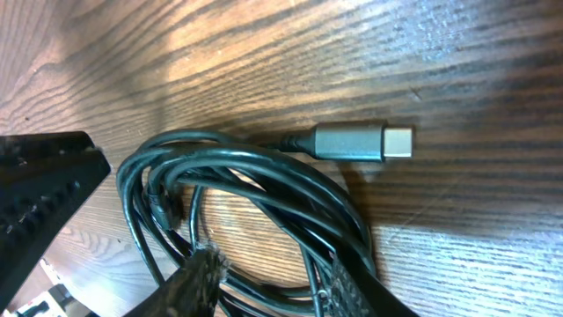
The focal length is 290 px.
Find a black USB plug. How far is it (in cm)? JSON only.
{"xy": [364, 141], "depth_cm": 8.3}
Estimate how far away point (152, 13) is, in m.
0.114
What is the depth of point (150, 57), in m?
0.127
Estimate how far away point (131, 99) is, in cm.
15.1
